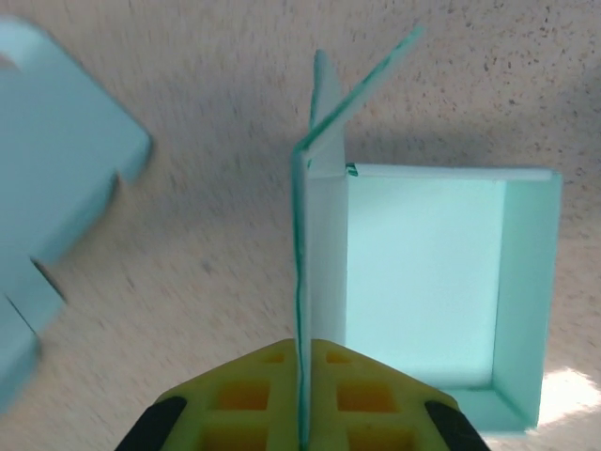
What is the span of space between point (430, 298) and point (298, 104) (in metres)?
0.17

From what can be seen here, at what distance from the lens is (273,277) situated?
27.1cm

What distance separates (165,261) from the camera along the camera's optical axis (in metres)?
0.29

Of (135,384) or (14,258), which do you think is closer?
(135,384)

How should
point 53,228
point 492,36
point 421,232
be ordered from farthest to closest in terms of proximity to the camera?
point 53,228
point 492,36
point 421,232

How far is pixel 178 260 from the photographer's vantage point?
0.932 ft

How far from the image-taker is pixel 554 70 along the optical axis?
0.845 ft

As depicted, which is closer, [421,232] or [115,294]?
[421,232]

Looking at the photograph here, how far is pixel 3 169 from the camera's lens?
31.4cm

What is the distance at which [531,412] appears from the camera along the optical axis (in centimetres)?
20.7

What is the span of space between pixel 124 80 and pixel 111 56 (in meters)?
0.03

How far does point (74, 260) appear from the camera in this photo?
0.977 feet

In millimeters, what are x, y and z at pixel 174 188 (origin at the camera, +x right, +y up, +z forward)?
(-101, 29, 291)

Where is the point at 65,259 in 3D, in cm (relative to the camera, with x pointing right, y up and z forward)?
(-19.4, -2.9, 29.9)

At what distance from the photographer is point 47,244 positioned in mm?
299

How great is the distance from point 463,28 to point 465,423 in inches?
11.58

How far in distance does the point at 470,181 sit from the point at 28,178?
349mm

